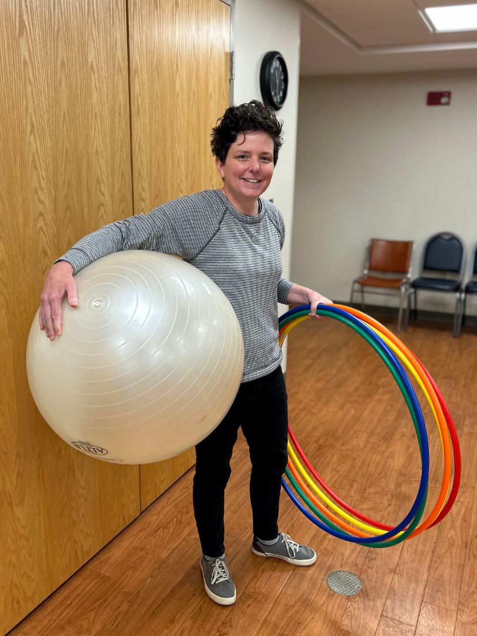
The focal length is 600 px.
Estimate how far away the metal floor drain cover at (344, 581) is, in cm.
200.8
